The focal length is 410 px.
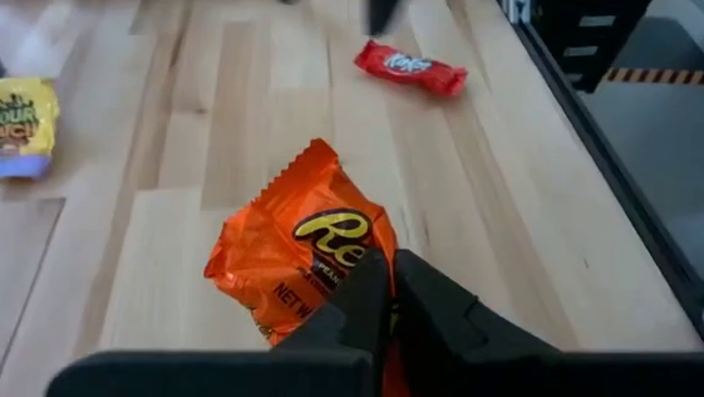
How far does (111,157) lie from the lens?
282 millimetres

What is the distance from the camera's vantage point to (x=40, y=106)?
0.278 m

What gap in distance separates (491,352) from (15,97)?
0.350 metres

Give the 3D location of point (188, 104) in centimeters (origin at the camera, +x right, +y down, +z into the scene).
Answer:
(-12.7, -7.3, 31.5)

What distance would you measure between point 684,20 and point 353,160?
100.45 inches

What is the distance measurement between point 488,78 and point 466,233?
0.158 m

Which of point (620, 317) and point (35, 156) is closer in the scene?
point (620, 317)

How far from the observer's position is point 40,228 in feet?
0.814

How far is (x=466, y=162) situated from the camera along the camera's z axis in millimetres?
285

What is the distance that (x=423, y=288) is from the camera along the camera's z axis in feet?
0.265

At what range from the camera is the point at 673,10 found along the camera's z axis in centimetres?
206.6

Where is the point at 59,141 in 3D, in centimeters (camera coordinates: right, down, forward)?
(-21.1, -4.1, 29.0)

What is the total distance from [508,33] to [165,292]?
1.196 feet

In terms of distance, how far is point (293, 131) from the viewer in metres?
0.300

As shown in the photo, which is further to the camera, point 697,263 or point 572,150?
point 572,150

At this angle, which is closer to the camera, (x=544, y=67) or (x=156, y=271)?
(x=156, y=271)

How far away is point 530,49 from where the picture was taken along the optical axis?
368 millimetres

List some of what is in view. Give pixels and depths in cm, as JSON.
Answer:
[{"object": "orange packet", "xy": [303, 263], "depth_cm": 10.8}]
